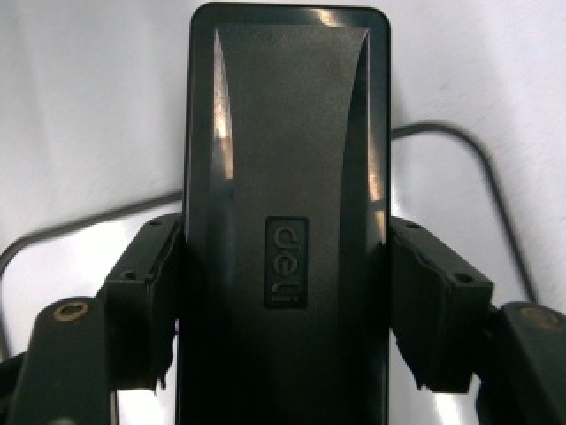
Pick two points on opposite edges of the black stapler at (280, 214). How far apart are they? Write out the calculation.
True span ≈ 4.2 cm
Edges: (184, 214), (388, 214)
Span in pixels = 388 - 184 = 204 px
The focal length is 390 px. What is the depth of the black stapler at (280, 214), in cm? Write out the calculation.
Distance = focal length · true span / span in pixels = 390 · 4.2 / 204 = 8.0 cm
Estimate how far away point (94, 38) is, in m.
0.126
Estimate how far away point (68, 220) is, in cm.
12.2
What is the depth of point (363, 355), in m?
0.075
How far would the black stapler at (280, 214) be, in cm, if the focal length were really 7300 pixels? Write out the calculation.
Distance = focal length · true span / span in pixels = 7300 · 4.2 / 204 = 150.3 cm
